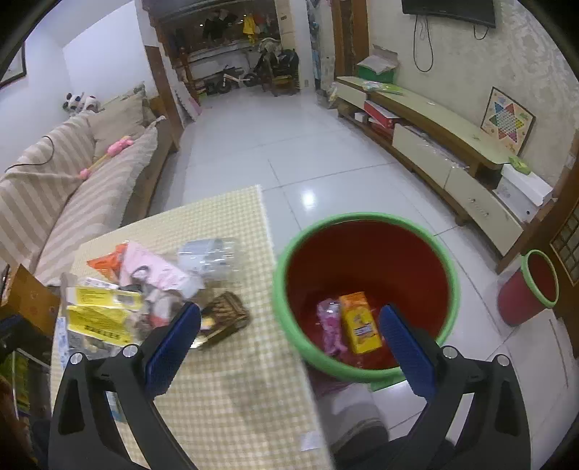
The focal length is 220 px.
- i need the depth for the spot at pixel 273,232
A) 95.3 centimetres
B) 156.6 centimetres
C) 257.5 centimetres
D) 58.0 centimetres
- A
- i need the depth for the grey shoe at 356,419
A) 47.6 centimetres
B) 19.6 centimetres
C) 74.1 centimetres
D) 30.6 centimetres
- A
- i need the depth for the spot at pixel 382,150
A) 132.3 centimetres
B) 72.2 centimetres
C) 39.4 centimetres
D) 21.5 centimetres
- A
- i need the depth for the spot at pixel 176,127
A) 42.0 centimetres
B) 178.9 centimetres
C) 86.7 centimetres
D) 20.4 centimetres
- B
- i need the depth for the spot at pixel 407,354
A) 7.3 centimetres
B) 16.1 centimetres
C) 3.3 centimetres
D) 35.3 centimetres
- A
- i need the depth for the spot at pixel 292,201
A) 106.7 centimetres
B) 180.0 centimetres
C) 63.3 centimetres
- A
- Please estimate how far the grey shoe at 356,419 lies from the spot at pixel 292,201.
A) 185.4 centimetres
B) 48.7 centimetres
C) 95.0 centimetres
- C
